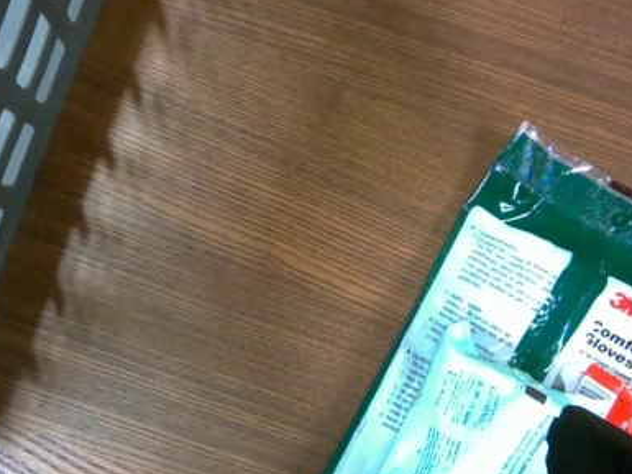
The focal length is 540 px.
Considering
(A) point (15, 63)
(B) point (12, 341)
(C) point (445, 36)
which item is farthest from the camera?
(C) point (445, 36)

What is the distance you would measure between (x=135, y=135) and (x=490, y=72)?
0.603 feet

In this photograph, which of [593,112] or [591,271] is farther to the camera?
[593,112]

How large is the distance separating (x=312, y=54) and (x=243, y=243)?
0.10 meters

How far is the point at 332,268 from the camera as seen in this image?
26.9 cm

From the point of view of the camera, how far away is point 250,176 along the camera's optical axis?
0.27m

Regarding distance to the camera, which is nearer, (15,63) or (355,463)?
(15,63)

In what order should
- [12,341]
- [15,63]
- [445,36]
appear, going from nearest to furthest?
[15,63] → [12,341] → [445,36]

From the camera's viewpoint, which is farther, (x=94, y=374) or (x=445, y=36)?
(x=445, y=36)

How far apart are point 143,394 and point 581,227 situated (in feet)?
0.76

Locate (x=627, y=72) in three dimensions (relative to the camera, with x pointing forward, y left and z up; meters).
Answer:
(0.289, -0.160, 0.084)

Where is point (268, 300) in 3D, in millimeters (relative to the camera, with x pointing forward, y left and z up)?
(266, 24, -32)

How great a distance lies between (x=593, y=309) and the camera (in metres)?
0.26

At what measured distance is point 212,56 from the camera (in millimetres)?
270

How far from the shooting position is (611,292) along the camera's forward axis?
0.26 m

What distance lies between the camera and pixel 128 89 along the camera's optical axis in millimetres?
266

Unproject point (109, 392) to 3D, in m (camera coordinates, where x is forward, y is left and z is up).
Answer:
(0.257, 0.104, -0.078)

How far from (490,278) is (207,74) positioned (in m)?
0.17

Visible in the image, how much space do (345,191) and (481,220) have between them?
6.8cm

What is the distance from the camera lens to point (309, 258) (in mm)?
269

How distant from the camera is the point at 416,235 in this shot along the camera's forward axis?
0.27 m

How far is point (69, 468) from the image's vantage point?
0.830ft

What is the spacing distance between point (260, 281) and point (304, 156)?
67mm
